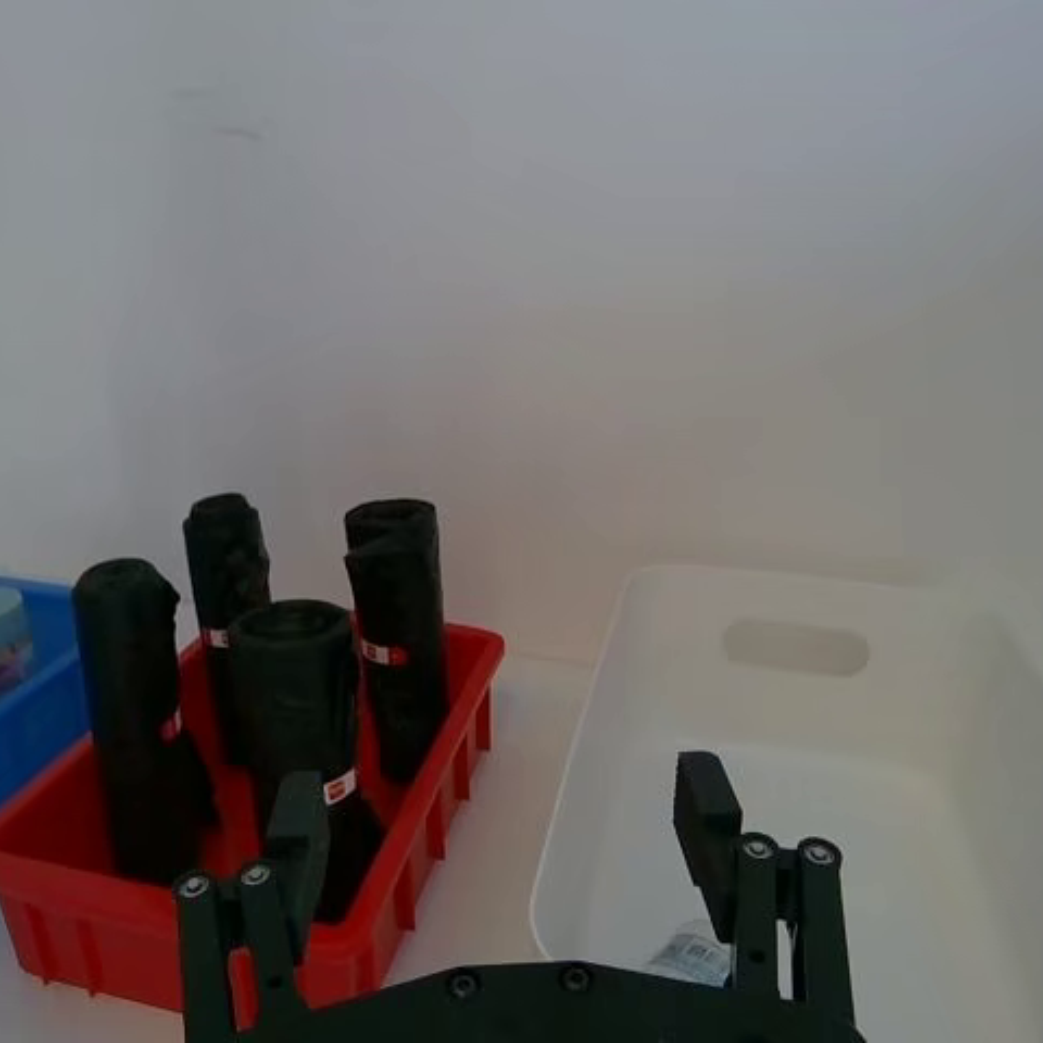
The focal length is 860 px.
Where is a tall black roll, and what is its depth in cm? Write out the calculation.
Pixel: (294, 646)
Edges: (253, 770), (356, 753)
Size in pixels = √((356 - 253)² + (770 - 753)²) = 104 px
Real size ≈ 4.1 cm
Depth = focal length · real size / size in pixels = 860 · 4.1 / 104 = 33.9 cm
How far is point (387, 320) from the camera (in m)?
0.556
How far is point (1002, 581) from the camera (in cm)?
50.1
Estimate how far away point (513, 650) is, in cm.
62.2
